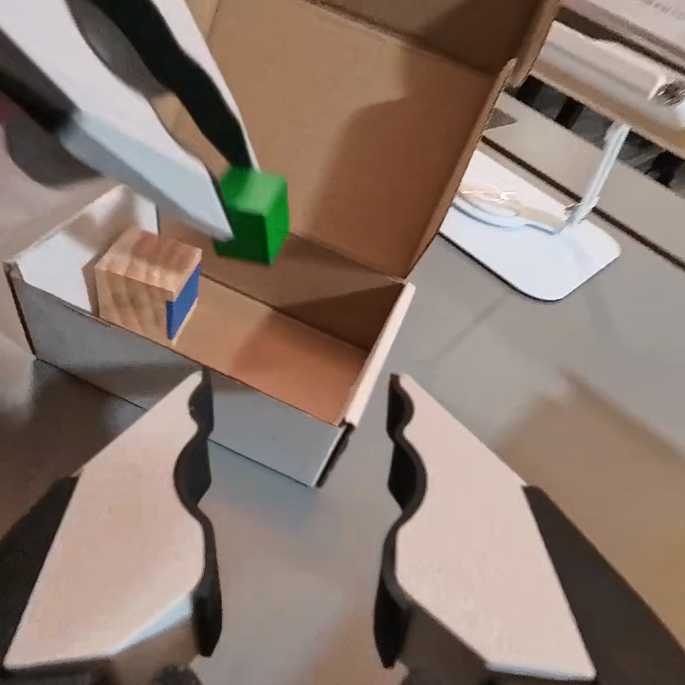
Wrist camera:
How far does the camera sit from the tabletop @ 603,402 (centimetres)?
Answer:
approx. 33.0 centimeters
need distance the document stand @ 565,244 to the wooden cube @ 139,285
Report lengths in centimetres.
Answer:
approx. 37.3 centimeters
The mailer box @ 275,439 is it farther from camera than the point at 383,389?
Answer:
no
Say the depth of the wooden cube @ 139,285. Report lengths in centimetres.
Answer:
approx. 22.8 centimeters
